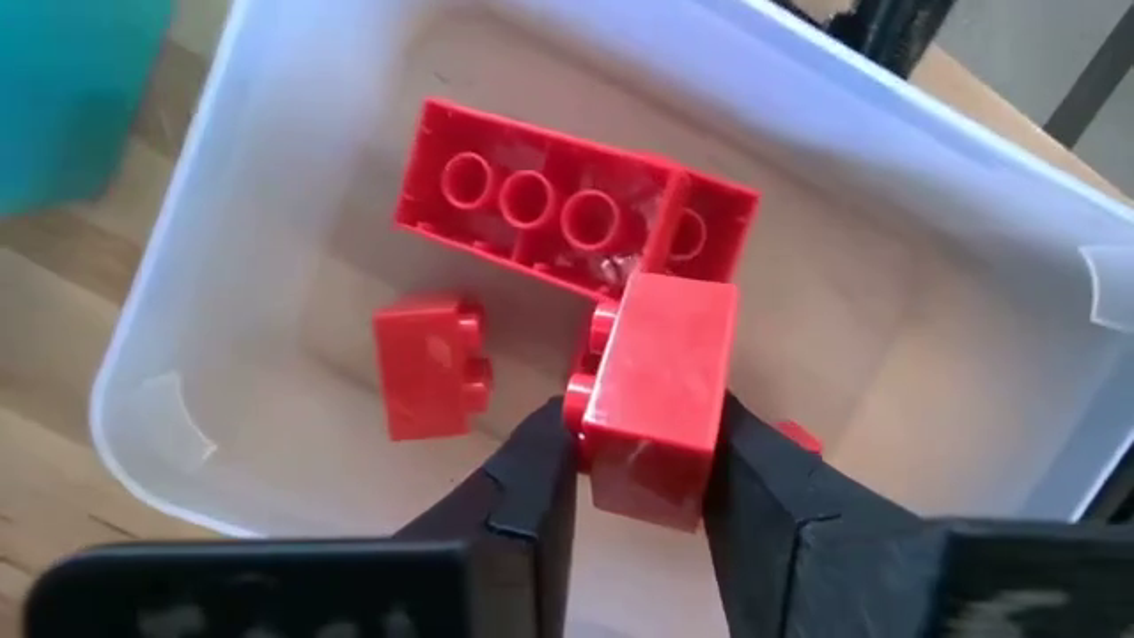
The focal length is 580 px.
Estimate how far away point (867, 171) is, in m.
0.158
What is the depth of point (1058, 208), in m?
0.117
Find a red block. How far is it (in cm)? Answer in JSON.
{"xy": [654, 380], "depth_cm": 8.6}
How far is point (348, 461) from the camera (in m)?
0.178
